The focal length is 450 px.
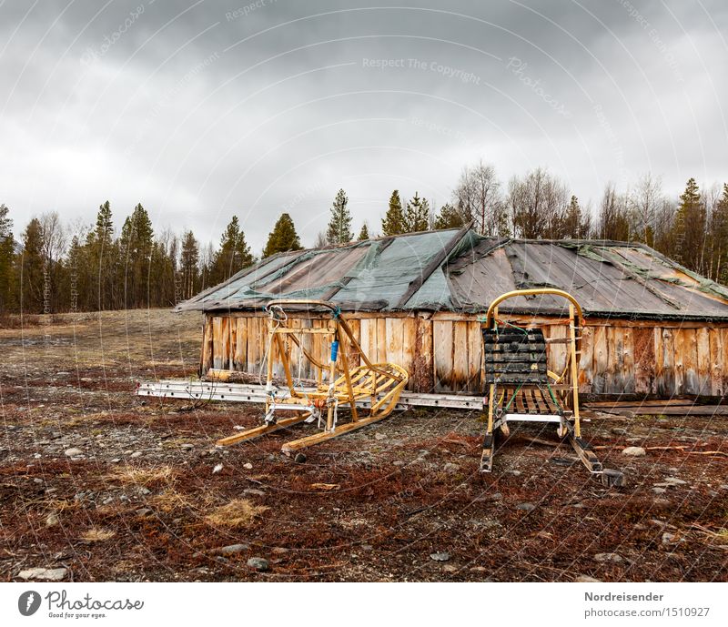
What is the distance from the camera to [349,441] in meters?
5.69

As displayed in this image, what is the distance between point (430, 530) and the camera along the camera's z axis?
10.2ft

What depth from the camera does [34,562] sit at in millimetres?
2598

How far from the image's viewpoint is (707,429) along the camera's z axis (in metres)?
6.71

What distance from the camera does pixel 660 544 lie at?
2881mm

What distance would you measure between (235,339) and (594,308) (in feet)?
25.9

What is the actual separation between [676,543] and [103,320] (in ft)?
102

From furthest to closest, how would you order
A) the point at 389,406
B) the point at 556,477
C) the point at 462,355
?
1. the point at 462,355
2. the point at 389,406
3. the point at 556,477

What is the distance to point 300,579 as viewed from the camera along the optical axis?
2455 millimetres

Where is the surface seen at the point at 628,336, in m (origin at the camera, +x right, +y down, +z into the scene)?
(4.95, 0.43, 8.52)

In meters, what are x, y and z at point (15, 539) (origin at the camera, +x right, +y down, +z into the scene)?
(-2.20, 1.43, 2.88)

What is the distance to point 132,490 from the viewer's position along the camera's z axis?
149 inches

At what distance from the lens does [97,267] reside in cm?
3659

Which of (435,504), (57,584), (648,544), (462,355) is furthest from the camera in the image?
(462,355)

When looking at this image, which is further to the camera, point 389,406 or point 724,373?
point 724,373

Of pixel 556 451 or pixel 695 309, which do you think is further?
pixel 695 309

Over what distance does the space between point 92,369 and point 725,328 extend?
51.0 ft

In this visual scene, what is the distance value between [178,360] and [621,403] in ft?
47.2

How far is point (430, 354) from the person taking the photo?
28.0 feet

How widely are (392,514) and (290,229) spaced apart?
37.9 metres

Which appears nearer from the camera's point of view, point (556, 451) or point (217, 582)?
point (217, 582)

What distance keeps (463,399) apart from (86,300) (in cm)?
3725

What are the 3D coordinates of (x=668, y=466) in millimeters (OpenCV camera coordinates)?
(3091, 1552, 4617)
